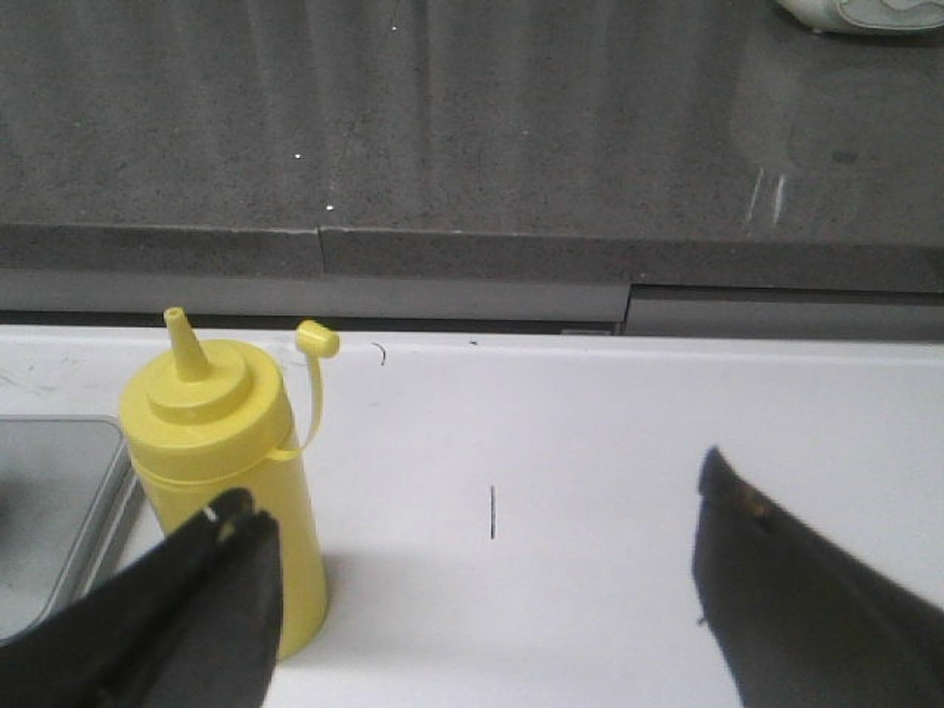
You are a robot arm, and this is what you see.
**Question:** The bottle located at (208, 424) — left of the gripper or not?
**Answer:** Yes

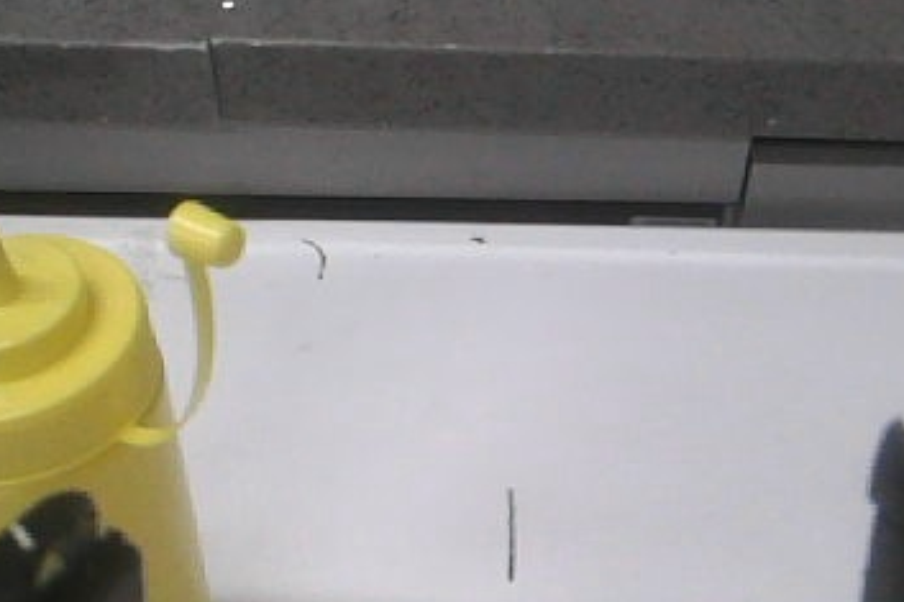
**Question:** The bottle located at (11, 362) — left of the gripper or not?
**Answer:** Yes

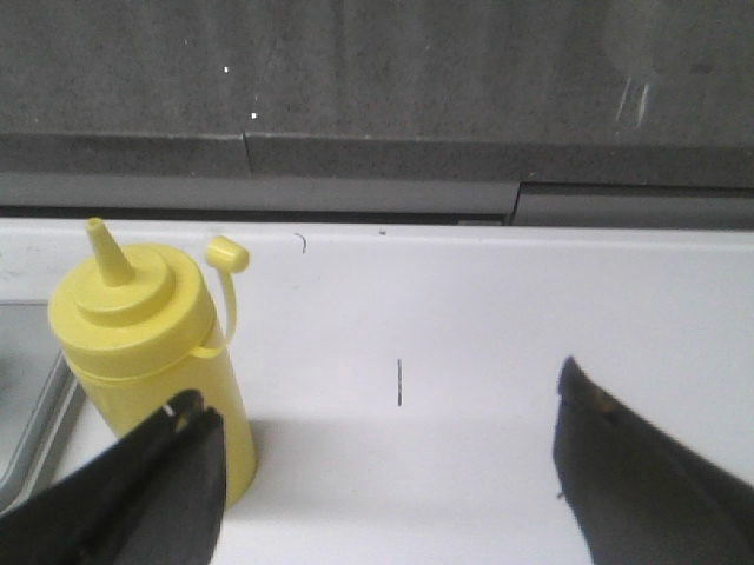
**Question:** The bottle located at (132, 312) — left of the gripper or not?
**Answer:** Yes

